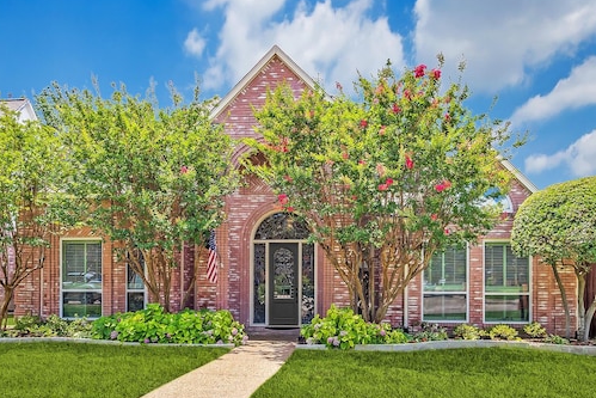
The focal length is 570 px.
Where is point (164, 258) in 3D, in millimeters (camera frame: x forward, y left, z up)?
(12754, 3020, -1346)

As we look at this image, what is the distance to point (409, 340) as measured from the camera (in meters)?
11.4

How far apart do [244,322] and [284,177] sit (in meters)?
4.30

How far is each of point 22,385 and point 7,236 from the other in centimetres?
608

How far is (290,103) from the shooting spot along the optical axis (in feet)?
37.2

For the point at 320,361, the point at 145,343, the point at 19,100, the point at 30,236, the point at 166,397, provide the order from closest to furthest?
the point at 166,397 < the point at 320,361 < the point at 145,343 < the point at 30,236 < the point at 19,100

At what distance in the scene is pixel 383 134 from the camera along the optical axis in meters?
10.9

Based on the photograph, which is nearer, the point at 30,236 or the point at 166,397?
the point at 166,397

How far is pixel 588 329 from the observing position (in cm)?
1206

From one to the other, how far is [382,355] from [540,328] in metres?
4.54

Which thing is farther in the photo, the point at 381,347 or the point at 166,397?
the point at 381,347

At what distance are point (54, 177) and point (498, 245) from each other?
33.5 ft

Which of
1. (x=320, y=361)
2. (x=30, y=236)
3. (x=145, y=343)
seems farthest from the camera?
(x=30, y=236)

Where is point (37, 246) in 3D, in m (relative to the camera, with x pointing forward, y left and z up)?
(13.70, 6.33, -1.16)

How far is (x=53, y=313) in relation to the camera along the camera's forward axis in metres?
14.1

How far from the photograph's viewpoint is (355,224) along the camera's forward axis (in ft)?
37.2

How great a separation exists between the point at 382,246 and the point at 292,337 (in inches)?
113

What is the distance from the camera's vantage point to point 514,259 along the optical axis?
43.8 feet

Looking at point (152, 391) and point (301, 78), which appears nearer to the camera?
point (152, 391)

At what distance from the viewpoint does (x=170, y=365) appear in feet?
31.0

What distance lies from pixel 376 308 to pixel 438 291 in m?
1.56

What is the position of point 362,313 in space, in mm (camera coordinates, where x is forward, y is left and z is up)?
(12261, -1392, -2473)

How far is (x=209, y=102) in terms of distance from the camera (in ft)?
41.3
